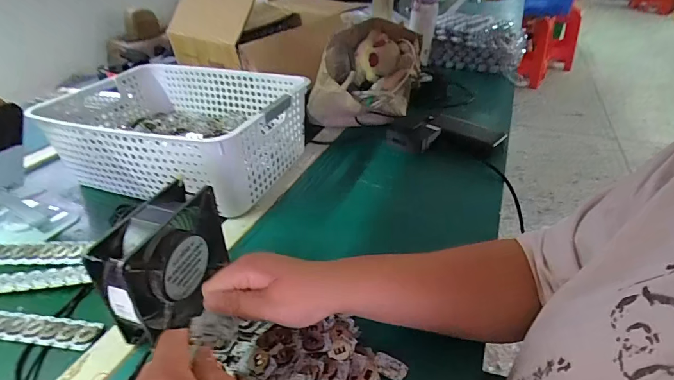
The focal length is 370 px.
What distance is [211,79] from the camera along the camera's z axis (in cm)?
69.9

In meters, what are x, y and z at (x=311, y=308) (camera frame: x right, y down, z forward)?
(-0.021, 0.095, 0.297)

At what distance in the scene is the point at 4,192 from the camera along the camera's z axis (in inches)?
20.11

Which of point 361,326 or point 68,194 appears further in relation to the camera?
point 68,194

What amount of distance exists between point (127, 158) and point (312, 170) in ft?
0.86

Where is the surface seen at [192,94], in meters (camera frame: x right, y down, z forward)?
(-0.285, -0.188, 0.732)

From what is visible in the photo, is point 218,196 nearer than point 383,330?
No

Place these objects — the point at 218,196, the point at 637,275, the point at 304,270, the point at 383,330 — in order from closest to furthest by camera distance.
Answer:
1. the point at 637,275
2. the point at 304,270
3. the point at 383,330
4. the point at 218,196

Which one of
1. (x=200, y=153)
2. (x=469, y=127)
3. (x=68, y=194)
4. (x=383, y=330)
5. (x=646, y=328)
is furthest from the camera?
(x=469, y=127)

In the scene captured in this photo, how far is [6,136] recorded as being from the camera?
45.2 cm

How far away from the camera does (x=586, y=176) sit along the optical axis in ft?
6.67

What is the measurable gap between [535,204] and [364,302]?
5.786 ft

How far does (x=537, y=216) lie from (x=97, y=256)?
1.83 meters

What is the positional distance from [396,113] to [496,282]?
50.5 cm

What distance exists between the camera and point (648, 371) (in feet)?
0.62

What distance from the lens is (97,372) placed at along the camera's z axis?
0.33m

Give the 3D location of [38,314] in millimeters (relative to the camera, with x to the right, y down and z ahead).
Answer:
(-316, 131, 392)

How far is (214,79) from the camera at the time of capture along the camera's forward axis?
698 mm

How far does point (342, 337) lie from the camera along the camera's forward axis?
33.3 centimetres

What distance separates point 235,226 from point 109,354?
201mm

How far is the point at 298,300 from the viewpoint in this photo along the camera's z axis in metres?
0.29

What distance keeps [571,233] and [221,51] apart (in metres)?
0.62
